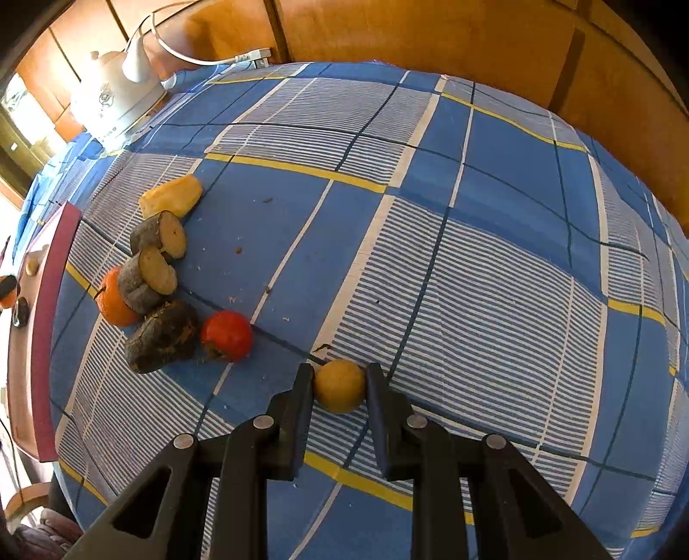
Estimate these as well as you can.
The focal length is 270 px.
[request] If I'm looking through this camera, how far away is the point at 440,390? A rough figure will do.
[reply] 113 millimetres from the camera.
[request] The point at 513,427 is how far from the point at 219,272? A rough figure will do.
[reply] roughly 186 millimetres
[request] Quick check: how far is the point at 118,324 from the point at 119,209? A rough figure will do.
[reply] 148 millimetres
